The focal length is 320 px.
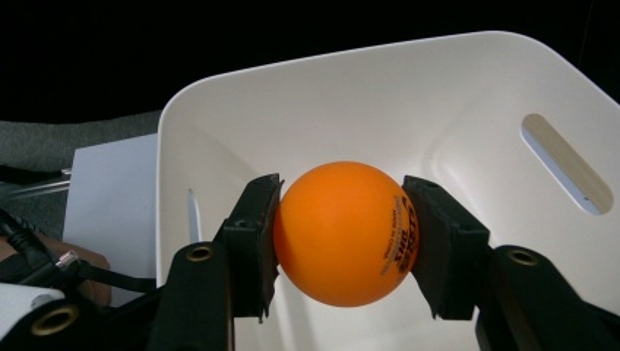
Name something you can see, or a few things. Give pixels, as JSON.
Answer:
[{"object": "ball", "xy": [344, 233]}]

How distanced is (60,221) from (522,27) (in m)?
1.72

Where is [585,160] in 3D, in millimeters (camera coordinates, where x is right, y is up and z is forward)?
(180, 10, 206)

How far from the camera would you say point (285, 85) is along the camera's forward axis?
0.715 feet

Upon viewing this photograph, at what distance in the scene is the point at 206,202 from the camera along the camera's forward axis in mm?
223

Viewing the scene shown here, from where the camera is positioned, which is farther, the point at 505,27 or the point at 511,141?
the point at 505,27

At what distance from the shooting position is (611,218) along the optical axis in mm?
196

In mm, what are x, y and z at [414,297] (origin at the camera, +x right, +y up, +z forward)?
(87, -102, 263)

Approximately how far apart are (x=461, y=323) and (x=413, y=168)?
0.486 ft

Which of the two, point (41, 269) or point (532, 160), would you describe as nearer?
point (41, 269)

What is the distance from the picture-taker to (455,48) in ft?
0.75

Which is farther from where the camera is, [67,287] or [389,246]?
[67,287]

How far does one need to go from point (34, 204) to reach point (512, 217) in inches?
55.82

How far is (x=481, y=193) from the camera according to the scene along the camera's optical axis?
294mm

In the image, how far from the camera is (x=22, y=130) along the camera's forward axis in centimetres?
125.4

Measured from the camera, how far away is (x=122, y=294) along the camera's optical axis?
268 mm

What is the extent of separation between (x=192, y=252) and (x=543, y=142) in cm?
27.3

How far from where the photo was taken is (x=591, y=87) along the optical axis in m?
0.19
